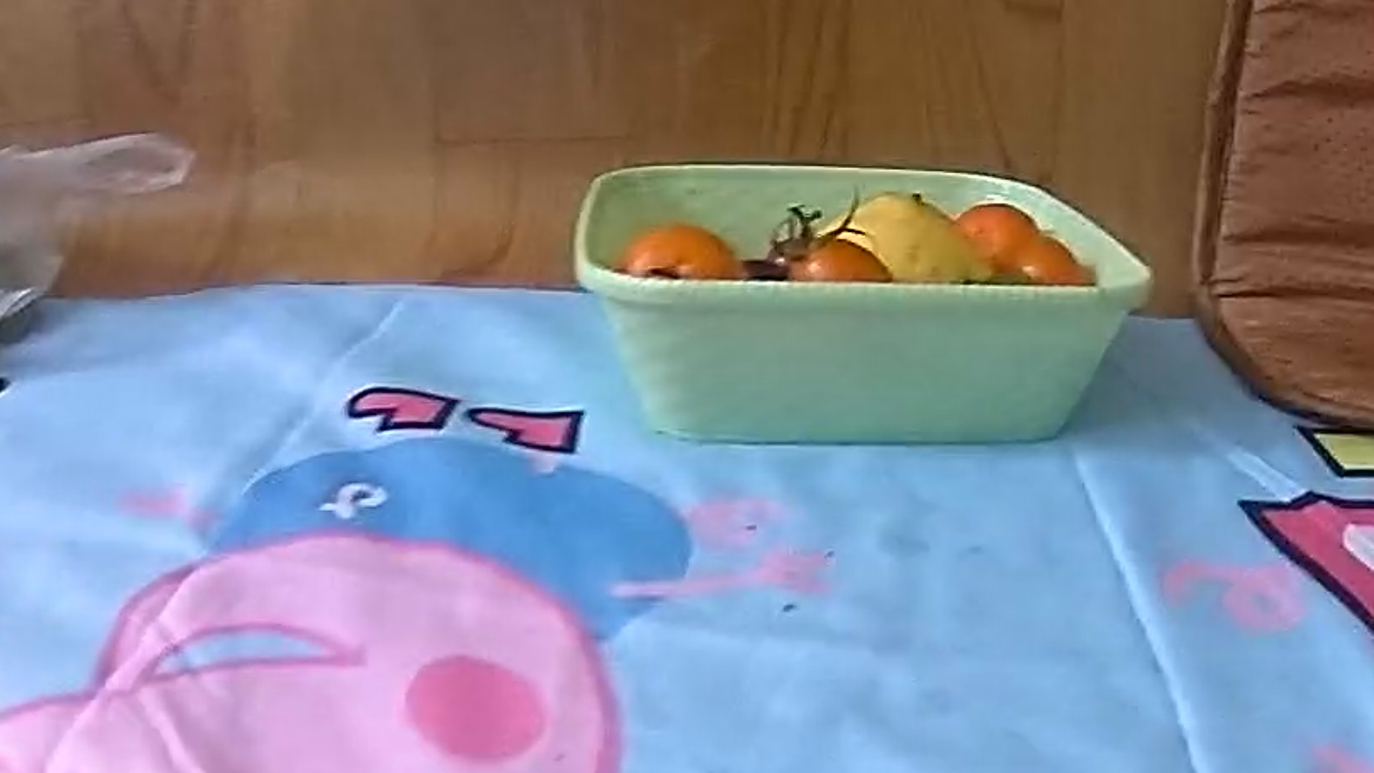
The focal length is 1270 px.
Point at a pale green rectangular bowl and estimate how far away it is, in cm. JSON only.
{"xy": [731, 361], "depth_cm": 35.4}
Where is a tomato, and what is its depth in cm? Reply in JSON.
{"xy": [684, 255], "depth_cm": 36.6}
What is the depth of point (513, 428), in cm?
38.6
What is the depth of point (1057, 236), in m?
0.44
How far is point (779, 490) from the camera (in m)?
0.35
